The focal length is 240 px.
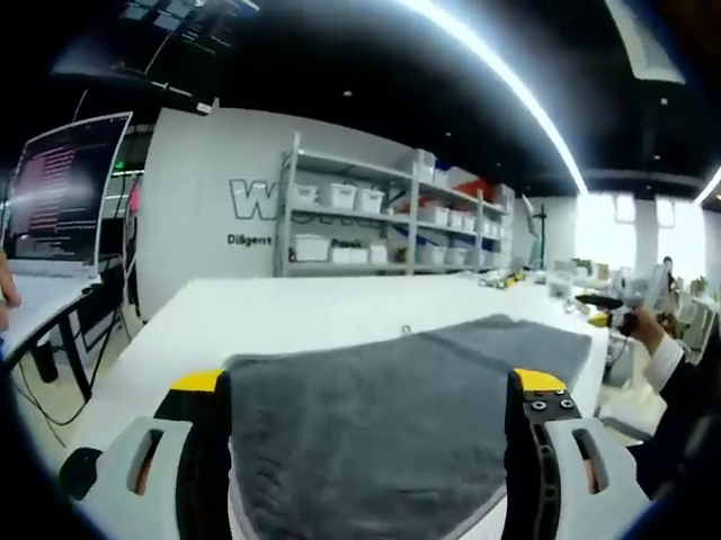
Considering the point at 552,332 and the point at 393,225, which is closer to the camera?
the point at 552,332

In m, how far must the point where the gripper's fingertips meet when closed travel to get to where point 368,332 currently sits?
0.383

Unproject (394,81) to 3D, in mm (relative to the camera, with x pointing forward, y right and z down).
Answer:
(1991, 326, -2046)

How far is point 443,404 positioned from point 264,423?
0.206 meters

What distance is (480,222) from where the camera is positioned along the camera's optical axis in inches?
140.37

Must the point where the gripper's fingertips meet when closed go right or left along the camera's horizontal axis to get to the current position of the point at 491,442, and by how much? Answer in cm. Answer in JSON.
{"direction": "right", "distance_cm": 13.1}

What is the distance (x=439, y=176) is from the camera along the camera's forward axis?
3.106 m

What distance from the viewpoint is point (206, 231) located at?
218.1 cm

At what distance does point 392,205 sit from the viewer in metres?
3.411

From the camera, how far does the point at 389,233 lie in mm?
3415

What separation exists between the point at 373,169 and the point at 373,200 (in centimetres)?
38.5

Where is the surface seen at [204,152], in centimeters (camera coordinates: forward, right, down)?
(201.7, -181.4, -133.0)

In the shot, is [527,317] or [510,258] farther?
[510,258]

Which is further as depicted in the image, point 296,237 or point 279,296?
point 296,237

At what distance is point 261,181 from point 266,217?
436 millimetres

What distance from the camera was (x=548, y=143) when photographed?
264.8cm

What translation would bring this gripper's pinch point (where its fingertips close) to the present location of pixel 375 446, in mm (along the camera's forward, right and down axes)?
(57, 13, 116)

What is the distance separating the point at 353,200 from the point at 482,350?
2.281m

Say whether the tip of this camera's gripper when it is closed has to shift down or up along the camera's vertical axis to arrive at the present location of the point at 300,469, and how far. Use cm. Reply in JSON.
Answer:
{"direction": "down", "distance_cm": 11.6}

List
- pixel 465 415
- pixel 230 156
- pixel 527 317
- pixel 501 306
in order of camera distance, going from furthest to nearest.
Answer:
pixel 230 156, pixel 501 306, pixel 527 317, pixel 465 415

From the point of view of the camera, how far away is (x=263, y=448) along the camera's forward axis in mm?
158

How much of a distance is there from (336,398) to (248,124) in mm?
3069

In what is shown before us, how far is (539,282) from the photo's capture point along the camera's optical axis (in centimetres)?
137.5

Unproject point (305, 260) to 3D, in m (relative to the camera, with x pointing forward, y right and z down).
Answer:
(2.502, -0.628, -0.101)

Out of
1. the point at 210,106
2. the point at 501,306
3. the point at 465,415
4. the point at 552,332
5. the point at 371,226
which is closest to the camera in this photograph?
the point at 465,415

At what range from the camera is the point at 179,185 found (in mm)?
1883

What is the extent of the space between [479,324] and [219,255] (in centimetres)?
260.2
